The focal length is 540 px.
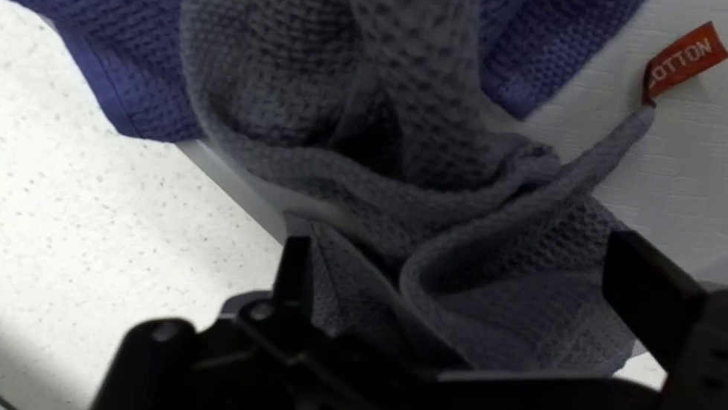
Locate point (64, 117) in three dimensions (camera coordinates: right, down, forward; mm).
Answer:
(-142, -41, 256)

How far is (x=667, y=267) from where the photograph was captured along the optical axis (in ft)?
0.431

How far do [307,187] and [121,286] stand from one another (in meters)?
0.192

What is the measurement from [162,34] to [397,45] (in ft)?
0.351

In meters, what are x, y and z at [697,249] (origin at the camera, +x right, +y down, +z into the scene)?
(0.143, 0.019, 0.237)

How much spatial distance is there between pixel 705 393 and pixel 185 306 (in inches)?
10.95

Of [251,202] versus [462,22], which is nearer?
[462,22]

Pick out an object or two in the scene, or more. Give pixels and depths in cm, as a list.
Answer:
- dark grey cloth (426,95): 13.2 cm
- red label (687,60): 18.4 cm

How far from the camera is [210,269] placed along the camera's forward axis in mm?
294

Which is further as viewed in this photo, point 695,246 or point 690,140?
point 695,246

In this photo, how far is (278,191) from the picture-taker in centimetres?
24.1

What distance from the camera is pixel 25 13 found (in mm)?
231

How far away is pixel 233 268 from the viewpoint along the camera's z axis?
0.952 feet

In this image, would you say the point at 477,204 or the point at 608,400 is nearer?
the point at 608,400

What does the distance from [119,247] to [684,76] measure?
27.4cm

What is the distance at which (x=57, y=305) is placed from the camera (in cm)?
32.8

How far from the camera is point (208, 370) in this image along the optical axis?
103 mm

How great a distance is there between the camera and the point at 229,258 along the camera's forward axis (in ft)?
0.941
